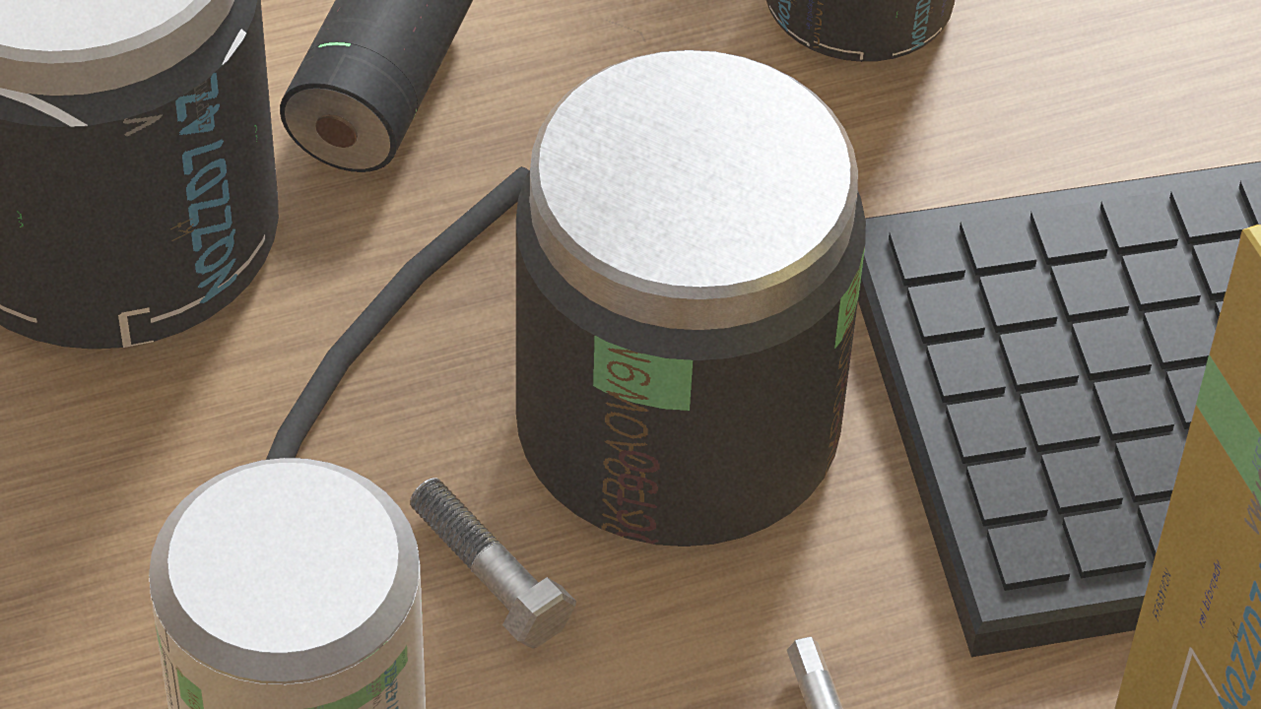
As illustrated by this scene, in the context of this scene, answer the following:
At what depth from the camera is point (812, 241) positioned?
754mm

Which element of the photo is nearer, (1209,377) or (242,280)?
(1209,377)

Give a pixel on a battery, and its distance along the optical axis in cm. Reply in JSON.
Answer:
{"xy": [367, 78], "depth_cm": 87.3}

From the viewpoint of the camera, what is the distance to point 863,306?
0.865 meters

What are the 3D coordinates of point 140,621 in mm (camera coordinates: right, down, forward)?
(-118, 64, 807)

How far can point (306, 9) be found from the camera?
0.931m

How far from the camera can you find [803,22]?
915 millimetres

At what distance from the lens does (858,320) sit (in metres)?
0.869

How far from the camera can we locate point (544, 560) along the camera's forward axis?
0.821 m

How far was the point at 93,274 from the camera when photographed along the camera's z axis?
2.709ft

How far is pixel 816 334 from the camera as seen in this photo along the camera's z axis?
0.770m

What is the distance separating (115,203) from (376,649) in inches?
7.71

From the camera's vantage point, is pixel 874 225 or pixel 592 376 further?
pixel 874 225

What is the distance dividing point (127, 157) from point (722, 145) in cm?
14.2

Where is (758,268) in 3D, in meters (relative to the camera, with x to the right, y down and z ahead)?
(0.028, -0.019, 0.749)

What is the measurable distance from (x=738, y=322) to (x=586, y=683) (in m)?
0.103

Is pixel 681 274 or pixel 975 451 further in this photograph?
pixel 975 451

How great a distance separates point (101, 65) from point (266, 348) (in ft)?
0.363
